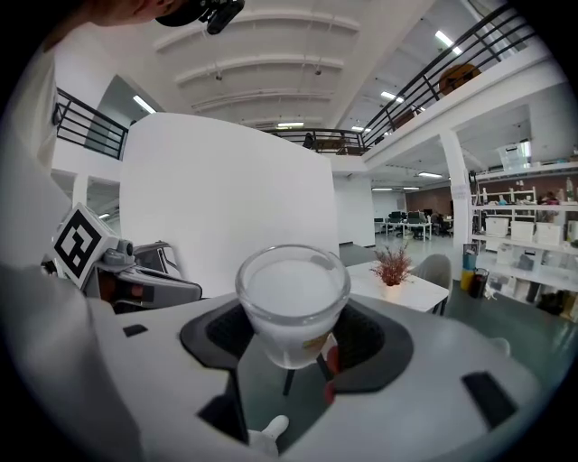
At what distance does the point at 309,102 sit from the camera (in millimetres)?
4768

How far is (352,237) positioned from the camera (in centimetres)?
480.0

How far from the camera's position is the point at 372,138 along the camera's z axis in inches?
137.18

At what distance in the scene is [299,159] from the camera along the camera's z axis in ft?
6.096

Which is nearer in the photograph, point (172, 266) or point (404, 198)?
point (172, 266)

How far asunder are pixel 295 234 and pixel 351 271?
3.268 feet

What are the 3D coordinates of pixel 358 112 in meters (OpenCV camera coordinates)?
(3.078, -5.166, 4.596)

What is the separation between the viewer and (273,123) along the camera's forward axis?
6.038 m

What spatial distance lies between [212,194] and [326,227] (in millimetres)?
1692

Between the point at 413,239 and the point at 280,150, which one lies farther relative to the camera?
the point at 413,239

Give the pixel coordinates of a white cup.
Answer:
(293, 303)

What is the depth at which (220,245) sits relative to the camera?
70.83 inches

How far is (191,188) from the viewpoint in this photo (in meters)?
1.717

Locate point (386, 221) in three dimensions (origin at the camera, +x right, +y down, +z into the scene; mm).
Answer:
(4621, -307, 5693)

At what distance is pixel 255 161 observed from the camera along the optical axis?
1810 mm

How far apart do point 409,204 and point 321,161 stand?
661.6 cm

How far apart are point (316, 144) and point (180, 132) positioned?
11.085ft

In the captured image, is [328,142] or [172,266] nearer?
[172,266]
